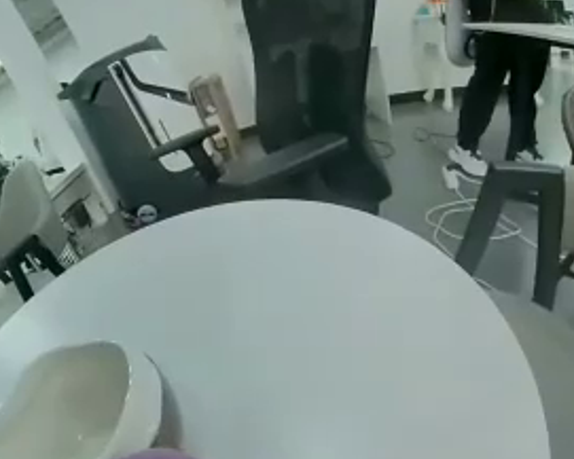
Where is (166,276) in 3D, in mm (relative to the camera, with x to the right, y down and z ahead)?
(-110, 41, 290)

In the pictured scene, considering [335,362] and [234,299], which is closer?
[335,362]

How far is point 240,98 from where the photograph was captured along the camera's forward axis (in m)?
2.912

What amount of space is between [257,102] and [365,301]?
94.6 cm

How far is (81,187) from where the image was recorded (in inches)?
84.13

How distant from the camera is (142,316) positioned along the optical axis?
24.8 centimetres

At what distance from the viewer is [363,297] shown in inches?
8.76

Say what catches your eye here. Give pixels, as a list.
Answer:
- black office chair [310, 28]

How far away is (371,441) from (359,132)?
2.285ft

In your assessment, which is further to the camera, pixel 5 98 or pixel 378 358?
pixel 5 98

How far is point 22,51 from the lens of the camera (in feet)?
5.895

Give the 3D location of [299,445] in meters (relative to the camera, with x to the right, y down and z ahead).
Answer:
(0.015, 0.105, 0.146)

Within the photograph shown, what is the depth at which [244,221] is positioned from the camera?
33.9 centimetres

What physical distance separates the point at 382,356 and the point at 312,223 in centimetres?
14.8

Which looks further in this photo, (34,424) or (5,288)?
(5,288)

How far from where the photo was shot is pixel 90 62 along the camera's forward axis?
2.574 meters

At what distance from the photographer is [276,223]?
322 millimetres

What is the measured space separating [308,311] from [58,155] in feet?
8.644
